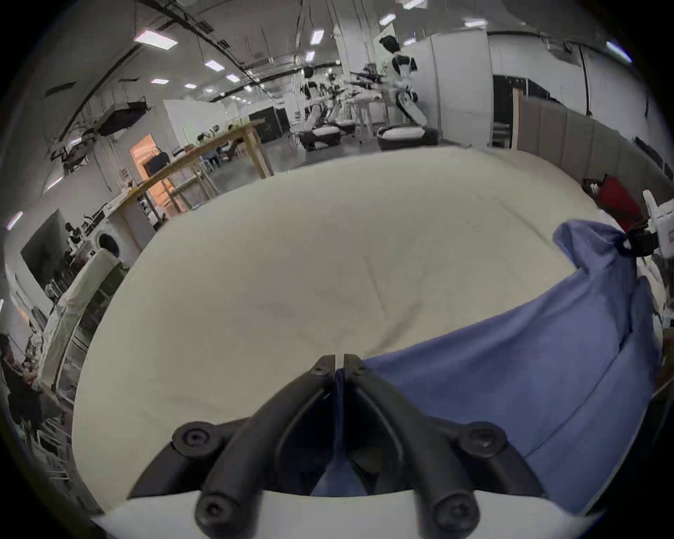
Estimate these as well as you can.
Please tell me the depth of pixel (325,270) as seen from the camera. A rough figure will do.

30 centimeters

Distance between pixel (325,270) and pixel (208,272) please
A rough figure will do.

26 centimeters

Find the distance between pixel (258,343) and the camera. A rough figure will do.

23 centimeters

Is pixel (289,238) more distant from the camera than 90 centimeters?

no

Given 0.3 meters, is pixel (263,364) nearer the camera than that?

yes

